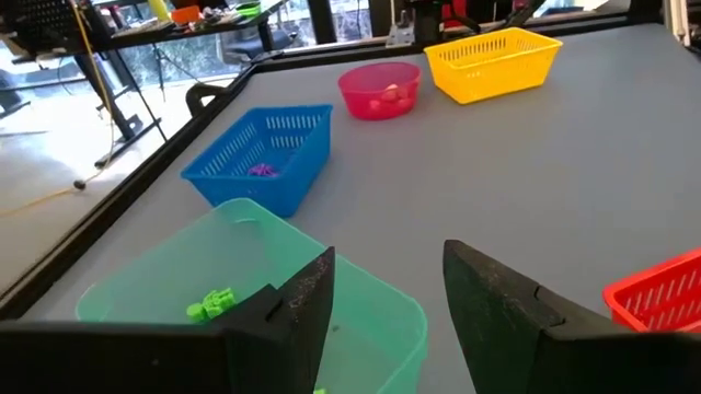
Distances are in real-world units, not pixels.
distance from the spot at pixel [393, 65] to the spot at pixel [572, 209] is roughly 34.4 centimeters
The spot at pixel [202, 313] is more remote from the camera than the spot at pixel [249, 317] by 19.9 centimeters.
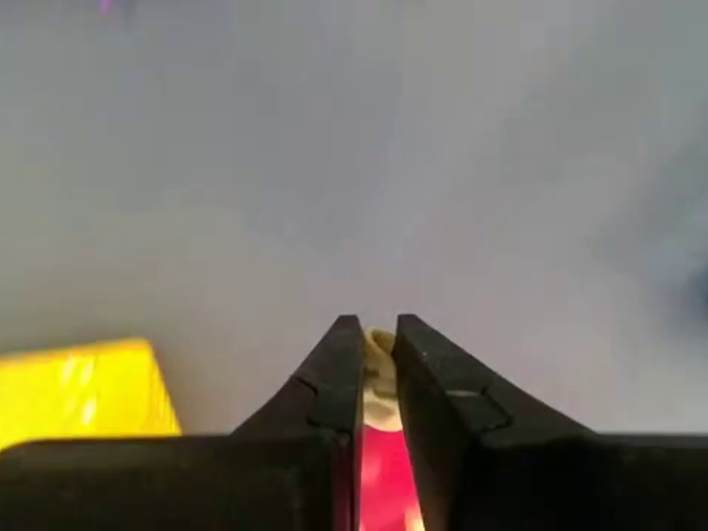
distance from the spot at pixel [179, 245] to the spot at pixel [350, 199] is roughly 5.2 centimeters
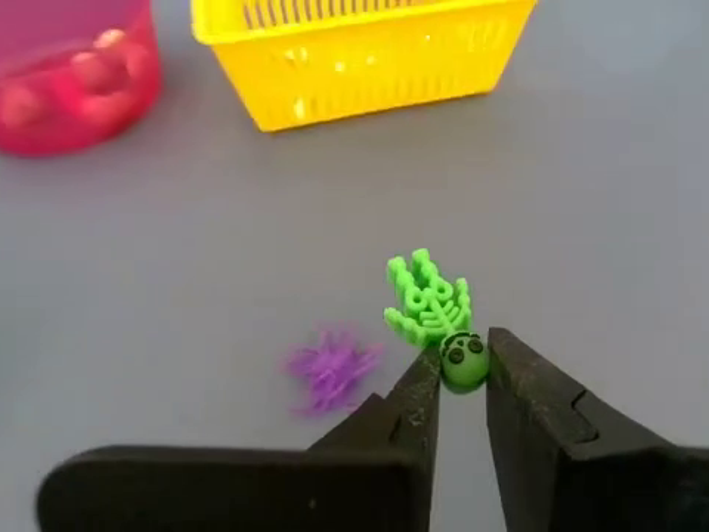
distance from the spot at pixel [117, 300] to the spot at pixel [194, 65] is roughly 15.6 centimeters
